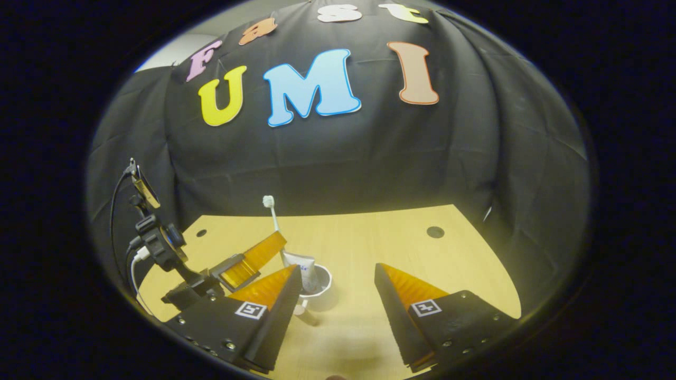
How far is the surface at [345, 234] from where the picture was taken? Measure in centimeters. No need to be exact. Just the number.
48
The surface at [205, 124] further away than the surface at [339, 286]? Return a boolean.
true
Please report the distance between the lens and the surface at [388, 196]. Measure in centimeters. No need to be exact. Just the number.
63
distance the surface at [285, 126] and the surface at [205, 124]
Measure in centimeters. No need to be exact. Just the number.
47
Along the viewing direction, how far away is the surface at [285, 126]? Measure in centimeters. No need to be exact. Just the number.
56
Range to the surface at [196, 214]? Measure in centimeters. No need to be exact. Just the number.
75
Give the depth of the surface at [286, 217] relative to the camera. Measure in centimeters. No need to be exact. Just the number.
59
